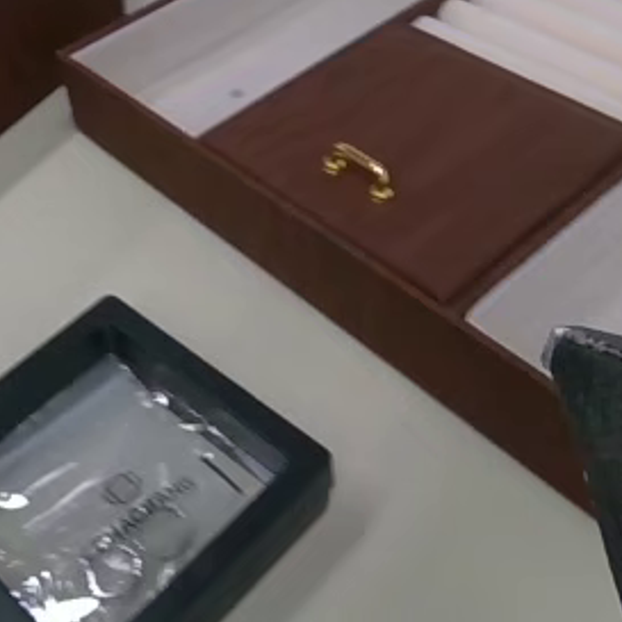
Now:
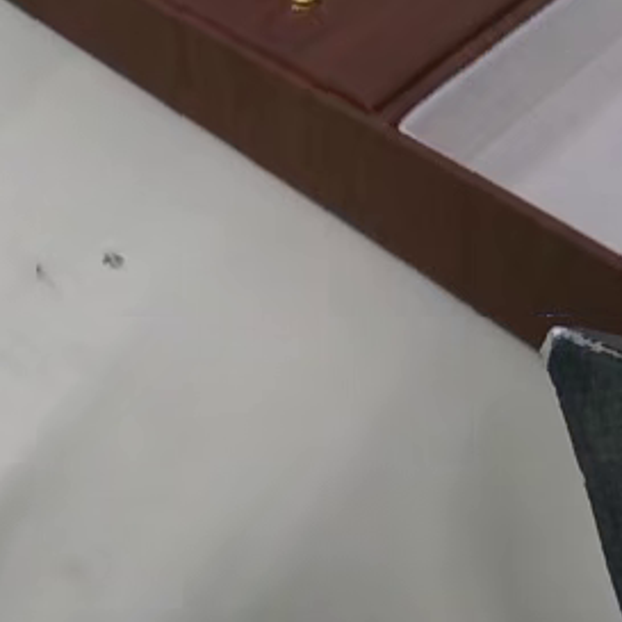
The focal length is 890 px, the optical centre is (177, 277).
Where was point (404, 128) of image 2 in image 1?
[470, 319]
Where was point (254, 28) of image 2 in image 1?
[342, 219]
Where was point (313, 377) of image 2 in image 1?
[391, 521]
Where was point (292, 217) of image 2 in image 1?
[367, 375]
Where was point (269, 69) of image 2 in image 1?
[357, 258]
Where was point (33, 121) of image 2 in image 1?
[136, 271]
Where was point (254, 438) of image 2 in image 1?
[345, 573]
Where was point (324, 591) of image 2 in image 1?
out of view
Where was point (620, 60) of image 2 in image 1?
out of view
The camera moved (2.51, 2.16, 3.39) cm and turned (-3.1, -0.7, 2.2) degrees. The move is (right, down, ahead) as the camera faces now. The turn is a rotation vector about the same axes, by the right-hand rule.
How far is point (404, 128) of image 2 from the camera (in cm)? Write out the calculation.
Match in image 1: (470, 319)
Lens distortion: small
With the camera's turn undone = (470, 319) rotated by (3.1, 0.7, -2.2) degrees = (482, 259)
Disparity in y = 259 - 128 = 131 px
Pixels from centre = 259 - 277 = -18 px
Depth = (focal length * move down - pixels from centre * move ahead) / disparity = (890 * 2.16 - (-18) * 3.39) / 131 = (1922.4 - (-61.02)) / 131 = 1983.42 / 131 = 15.1 cm
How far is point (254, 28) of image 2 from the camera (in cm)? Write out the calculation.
Match in image 1: (342, 219)
Lens distortion: small
With the camera's turn undone = (342, 219) rotated by (3.1, 0.7, -2.2) degrees = (351, 164)
Disparity in y = 164 - 28 = 136 px
Pixels from centre = 164 - 277 = -113 px
Depth = (focal length * move down - pixels from centre * move ahead) / disparity = (890 * 2.16 - (-113) * 3.39) / 136 = (1922.4 - (-383.07)) / 136 = 2305.47 / 136 = 17.0 cm
